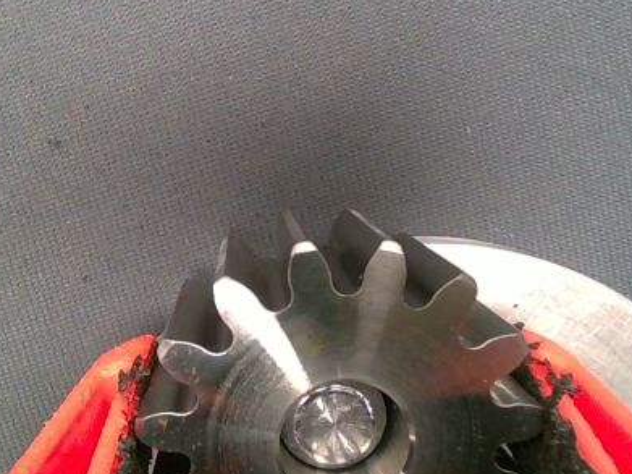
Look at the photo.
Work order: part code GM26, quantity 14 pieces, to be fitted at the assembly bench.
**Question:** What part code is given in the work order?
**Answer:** The part code given is GM26.

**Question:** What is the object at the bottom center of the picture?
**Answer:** It is a metal gear.

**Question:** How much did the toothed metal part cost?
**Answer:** The photo can't tell me that.

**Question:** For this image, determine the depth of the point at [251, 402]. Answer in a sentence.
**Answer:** The range from the camera to the point at [251, 402] is 7.5 centimetres.

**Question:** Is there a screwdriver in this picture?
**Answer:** No, there isn't.

